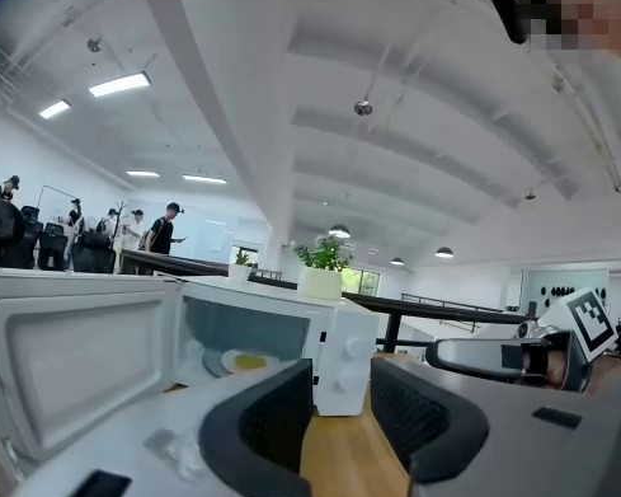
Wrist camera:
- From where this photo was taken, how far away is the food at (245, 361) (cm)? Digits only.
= 42.9
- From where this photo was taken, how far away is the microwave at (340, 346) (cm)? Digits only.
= 33.9
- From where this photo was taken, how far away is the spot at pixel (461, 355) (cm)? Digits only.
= 10.9
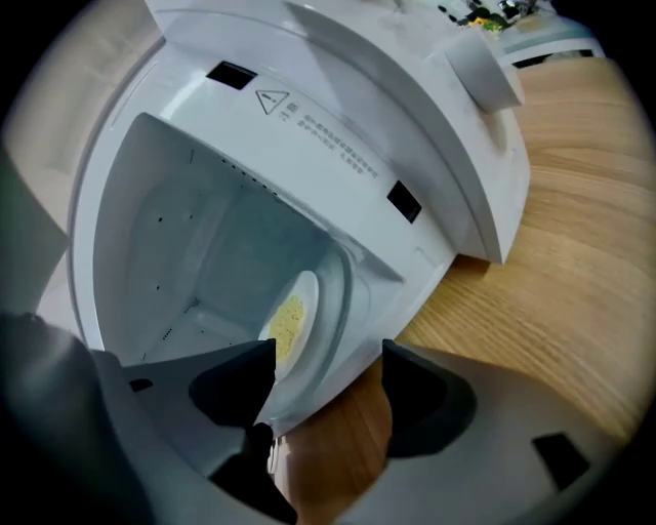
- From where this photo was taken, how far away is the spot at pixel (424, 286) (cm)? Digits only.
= 9.4
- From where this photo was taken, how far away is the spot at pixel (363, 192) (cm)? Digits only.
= 6.3
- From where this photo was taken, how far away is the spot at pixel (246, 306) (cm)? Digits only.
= 30.9
